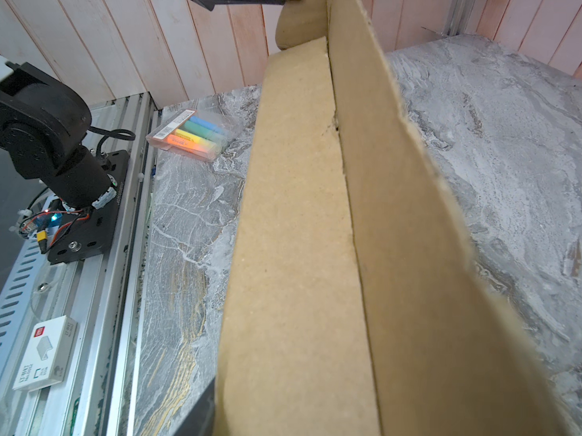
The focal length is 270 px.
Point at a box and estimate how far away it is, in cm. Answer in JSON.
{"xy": [52, 337], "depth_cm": 25.0}
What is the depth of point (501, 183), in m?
0.325
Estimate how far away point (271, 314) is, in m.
0.083
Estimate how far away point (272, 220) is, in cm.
10.5
